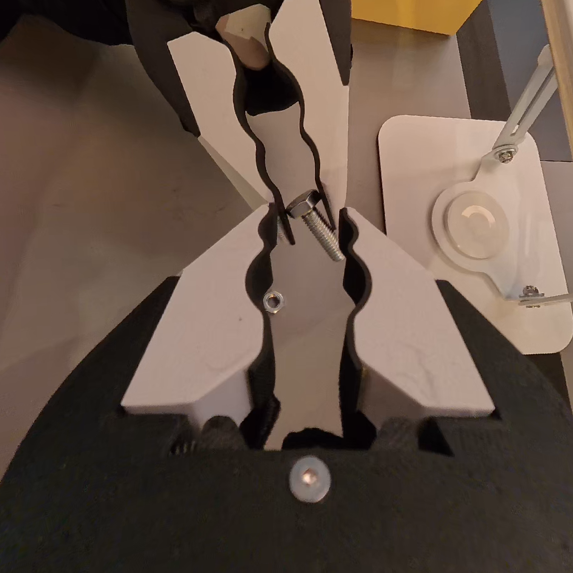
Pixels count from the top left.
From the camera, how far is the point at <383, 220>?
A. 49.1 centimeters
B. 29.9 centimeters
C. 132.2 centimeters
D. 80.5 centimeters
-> B. 29.9 centimeters
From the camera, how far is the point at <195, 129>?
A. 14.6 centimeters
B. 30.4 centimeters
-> A. 14.6 centimeters
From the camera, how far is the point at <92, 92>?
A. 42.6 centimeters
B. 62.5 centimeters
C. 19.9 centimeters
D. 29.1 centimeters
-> D. 29.1 centimeters
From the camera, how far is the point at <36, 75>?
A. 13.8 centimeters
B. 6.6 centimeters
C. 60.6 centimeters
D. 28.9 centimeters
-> D. 28.9 centimeters
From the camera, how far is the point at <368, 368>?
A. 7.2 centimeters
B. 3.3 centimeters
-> A. 7.2 centimeters
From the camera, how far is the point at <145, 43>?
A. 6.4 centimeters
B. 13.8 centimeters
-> B. 13.8 centimeters
